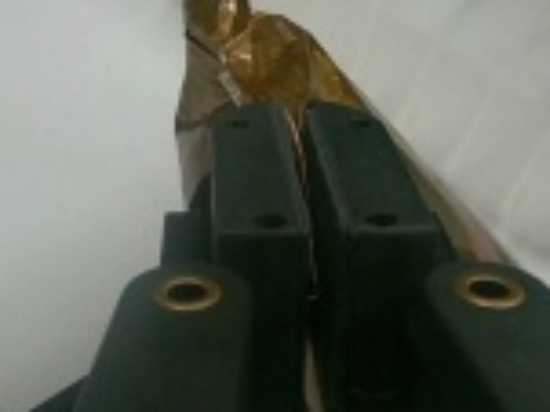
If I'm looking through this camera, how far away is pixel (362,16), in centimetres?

Looks like 30 centimetres.

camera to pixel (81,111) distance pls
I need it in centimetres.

I'd say 28 centimetres.

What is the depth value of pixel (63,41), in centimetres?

It's about 31 centimetres away.

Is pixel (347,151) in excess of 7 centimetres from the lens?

Yes.

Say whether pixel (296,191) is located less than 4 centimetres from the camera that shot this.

No.

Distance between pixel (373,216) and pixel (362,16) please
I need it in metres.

Best guess: 0.23 metres.

